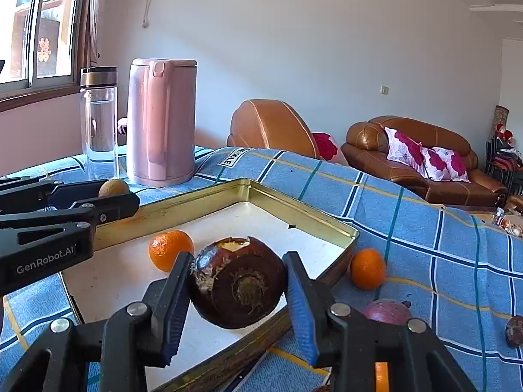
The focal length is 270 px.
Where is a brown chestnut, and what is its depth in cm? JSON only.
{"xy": [238, 279], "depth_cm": 9.9}
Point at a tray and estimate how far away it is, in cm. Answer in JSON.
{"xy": [102, 285], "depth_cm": 23.2}
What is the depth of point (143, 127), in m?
0.429
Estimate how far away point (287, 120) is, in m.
1.394
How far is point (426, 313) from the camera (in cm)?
21.5
